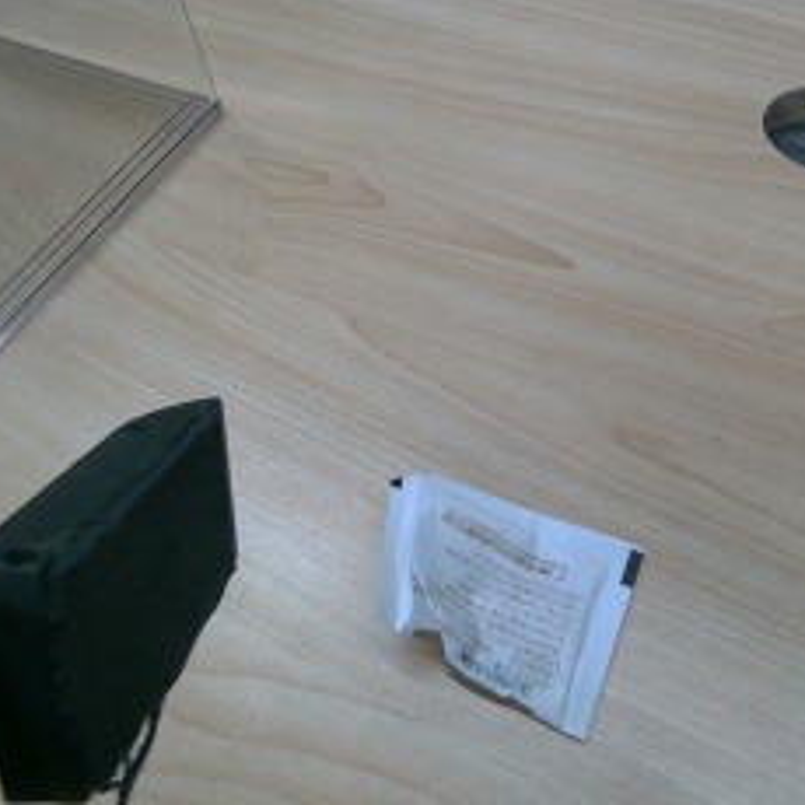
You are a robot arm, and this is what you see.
I'd like to know the width of the thin white packet at (505, 579).
Answer: 0.06 m
